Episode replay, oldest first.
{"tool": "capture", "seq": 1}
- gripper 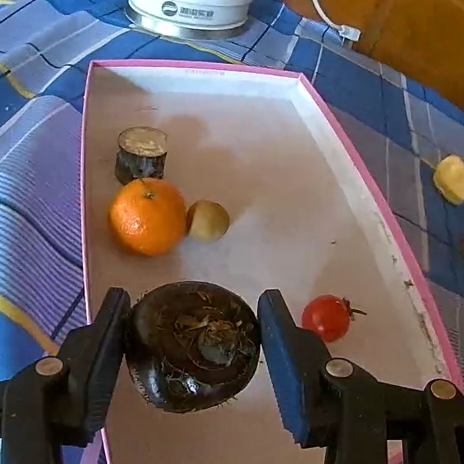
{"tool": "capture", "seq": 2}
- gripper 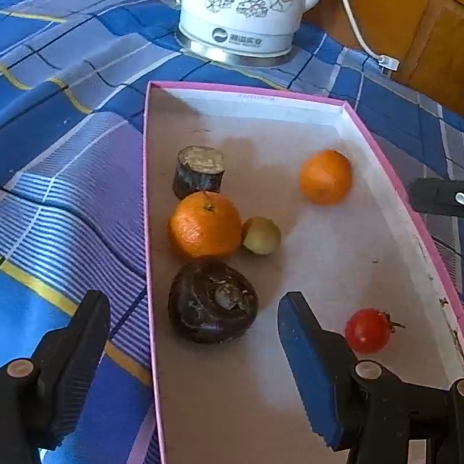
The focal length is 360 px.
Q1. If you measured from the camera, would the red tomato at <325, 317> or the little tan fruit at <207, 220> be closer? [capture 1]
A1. The red tomato

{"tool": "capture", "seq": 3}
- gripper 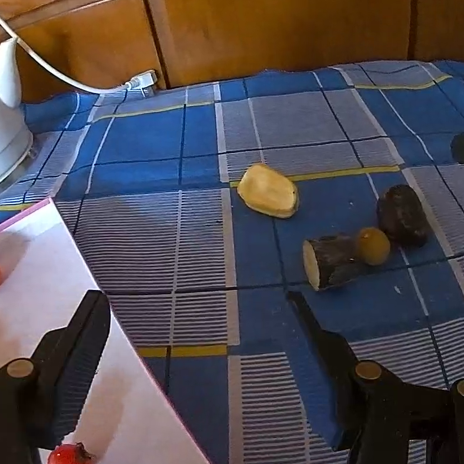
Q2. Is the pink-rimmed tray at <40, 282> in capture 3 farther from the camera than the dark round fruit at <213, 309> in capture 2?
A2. Yes

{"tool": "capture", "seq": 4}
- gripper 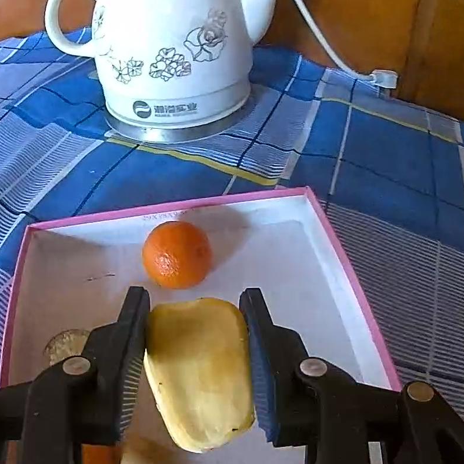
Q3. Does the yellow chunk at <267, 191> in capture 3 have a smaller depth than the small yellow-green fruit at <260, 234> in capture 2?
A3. No

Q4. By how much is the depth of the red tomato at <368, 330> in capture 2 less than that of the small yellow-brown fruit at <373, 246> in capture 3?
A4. 59mm

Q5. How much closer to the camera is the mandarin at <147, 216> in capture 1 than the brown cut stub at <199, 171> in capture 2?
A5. 48mm

